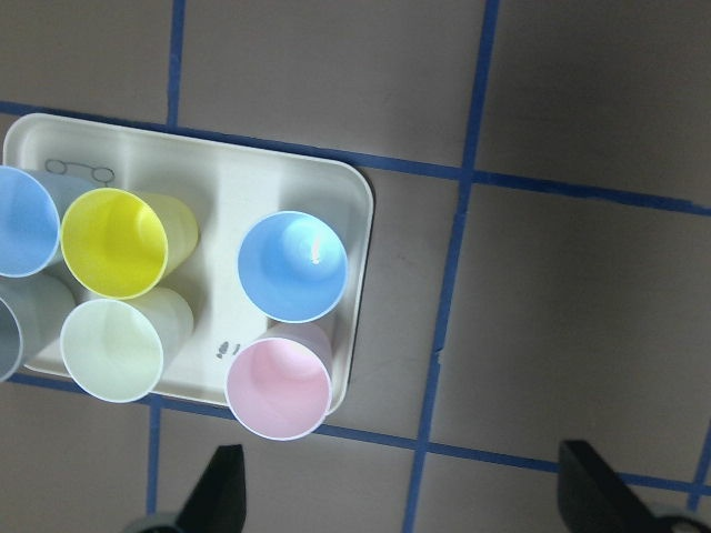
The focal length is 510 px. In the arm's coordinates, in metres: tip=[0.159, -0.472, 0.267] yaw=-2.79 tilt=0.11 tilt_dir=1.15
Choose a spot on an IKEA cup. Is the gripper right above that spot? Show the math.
IKEA cup: pixel (124, 239)
Going straight down, the gripper lands at: (398, 276)
Error right in the image ≈ -0.208 m
Error up in the image ≈ 0.037 m
Image right, in the arm's axes = (cos(yaw), sin(yaw)) = (cos(-2.79), sin(-2.79)) = (-0.939, -0.344)
Image up, in the arm's axes = (-sin(yaw), cos(yaw)) = (0.344, -0.939)
Move = error right × image right + error up × image up = -0.208 × (-0.939, -0.344) + 0.037 × (0.344, -0.939) = (0.208, 0.037) m
Goal = tip + move = (0.159, -0.472) + (0.208, 0.037) = (0.367, -0.435) m
Length of the move = √(0.208² + 0.037²) = 0.211 m
Lined up (within 0.02 m)? 0.211 ≥ 0.02, so no
